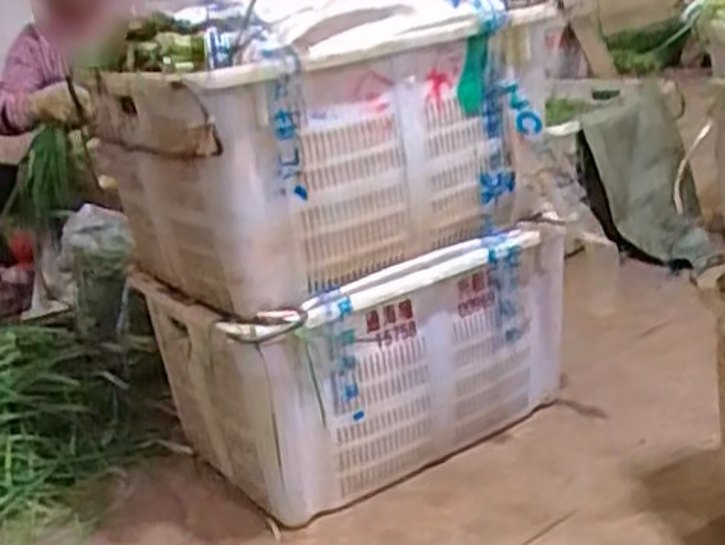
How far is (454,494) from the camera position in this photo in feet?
4.889

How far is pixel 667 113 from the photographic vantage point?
8.535 feet

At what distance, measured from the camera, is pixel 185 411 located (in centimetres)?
159.1

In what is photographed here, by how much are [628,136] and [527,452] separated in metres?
1.134

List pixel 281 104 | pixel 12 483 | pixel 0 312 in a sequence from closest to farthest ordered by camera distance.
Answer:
pixel 281 104 → pixel 12 483 → pixel 0 312

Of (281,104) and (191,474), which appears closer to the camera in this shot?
(281,104)

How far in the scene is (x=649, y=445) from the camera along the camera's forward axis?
156.8cm

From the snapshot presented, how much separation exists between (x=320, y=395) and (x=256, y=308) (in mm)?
167

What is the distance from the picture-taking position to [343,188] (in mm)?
1281

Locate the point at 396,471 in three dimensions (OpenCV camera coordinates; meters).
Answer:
(0.056, 0.325, 1.512)

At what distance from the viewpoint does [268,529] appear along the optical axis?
1461 millimetres

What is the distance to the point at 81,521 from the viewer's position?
4.944 feet

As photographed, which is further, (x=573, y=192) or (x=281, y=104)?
(x=573, y=192)

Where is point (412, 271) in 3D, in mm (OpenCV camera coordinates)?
(75, -1, 1405)

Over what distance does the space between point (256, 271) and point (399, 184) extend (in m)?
0.244

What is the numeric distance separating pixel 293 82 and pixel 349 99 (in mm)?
100

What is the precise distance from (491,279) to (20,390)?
3.037 feet

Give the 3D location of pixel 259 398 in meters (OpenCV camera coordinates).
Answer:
(-0.155, 0.189, 1.390)

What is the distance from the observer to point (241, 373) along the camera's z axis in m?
1.363

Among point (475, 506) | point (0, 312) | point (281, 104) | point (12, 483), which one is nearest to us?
point (281, 104)

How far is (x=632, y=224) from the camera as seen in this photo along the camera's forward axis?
2.411 m

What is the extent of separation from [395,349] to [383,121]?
35.7 cm

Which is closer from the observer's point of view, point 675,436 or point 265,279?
point 265,279
